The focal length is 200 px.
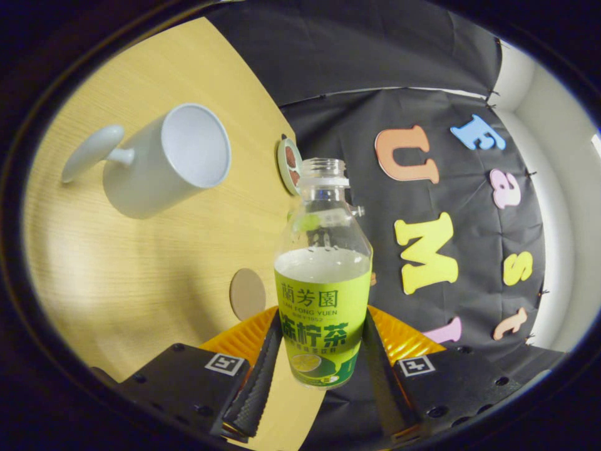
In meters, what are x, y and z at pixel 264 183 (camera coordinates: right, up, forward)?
(-0.099, 0.131, 0.532)

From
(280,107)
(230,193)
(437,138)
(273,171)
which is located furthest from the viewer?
(280,107)

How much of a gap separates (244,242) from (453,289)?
872 millimetres

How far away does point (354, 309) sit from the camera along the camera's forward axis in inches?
4.35

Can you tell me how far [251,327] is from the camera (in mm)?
115

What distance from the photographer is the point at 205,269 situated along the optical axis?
271 mm

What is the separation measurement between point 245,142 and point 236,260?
32.6cm

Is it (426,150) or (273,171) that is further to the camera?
(426,150)

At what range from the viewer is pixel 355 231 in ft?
0.39

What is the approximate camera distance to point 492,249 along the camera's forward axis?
624 mm

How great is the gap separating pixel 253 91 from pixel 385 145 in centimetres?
58.6

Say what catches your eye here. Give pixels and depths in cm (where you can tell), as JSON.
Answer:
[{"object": "white cup", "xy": [169, 162]}, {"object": "round brown coaster", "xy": [247, 292], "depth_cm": 35.0}, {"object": "bottle", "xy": [323, 282], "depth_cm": 10.4}, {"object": "desk", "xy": [125, 269]}]

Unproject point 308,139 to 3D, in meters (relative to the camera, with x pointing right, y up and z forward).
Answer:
(0.025, 0.436, 0.817)

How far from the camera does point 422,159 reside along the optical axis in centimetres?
72.0

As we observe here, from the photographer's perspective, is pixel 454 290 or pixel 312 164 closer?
pixel 312 164

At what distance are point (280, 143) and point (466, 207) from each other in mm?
837

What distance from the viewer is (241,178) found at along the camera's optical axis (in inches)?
16.58

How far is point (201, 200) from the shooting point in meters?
0.29
